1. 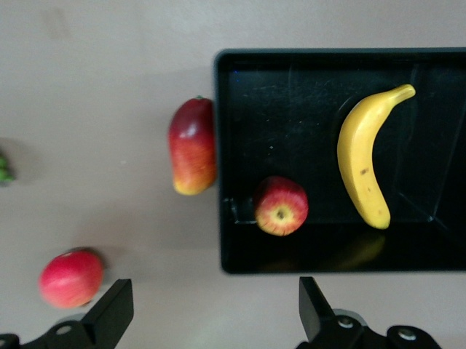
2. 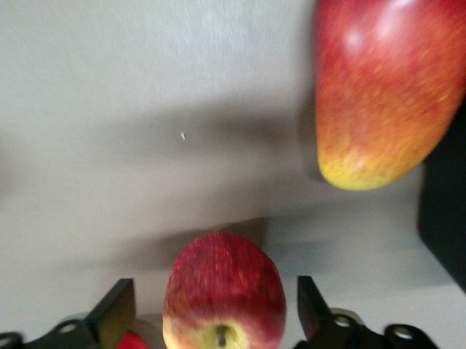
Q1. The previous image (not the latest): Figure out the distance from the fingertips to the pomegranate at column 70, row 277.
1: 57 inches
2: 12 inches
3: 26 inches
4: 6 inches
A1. 2

